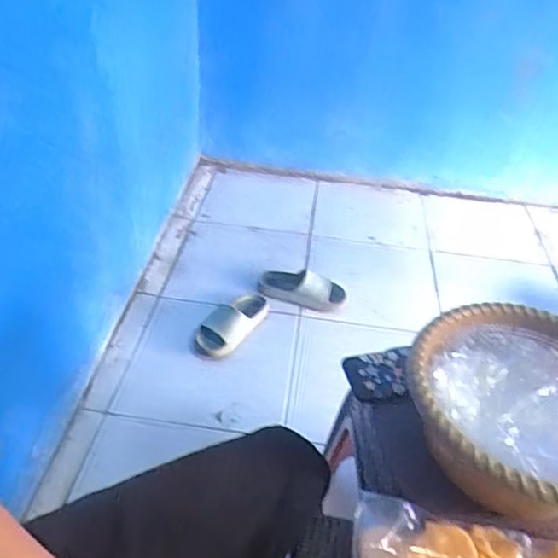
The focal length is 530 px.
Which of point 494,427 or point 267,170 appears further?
point 267,170

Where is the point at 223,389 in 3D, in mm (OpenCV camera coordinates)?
(-135, 271, 1308)

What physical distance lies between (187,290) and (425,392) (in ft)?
3.577

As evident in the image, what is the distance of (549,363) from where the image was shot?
2.258ft

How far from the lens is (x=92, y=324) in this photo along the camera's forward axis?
4.220 ft

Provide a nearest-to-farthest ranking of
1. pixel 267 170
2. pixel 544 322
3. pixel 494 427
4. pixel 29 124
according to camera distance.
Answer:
pixel 494 427 → pixel 544 322 → pixel 29 124 → pixel 267 170

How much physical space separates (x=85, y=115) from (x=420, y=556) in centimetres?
94.2

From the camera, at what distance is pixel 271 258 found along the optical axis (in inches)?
68.51

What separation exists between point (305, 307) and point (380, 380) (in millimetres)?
794

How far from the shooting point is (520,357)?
698 millimetres

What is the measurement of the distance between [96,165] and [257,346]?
618 millimetres

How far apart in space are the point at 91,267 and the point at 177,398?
370mm

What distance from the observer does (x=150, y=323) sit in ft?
4.828

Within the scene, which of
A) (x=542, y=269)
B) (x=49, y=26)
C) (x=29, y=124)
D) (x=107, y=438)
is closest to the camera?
(x=29, y=124)

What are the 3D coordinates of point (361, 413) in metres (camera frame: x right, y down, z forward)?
(0.116, 0.189, 0.749)

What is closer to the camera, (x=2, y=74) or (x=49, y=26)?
(x=2, y=74)

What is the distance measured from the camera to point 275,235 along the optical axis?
181.2cm

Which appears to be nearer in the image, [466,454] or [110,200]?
[466,454]

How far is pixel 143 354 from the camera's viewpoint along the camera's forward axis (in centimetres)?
137.9

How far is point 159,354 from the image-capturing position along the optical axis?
139.3 cm

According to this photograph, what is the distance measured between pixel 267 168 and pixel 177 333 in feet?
2.832

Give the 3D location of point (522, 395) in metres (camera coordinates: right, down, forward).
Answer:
(0.304, 0.145, 0.665)

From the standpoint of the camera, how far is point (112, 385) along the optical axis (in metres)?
1.316
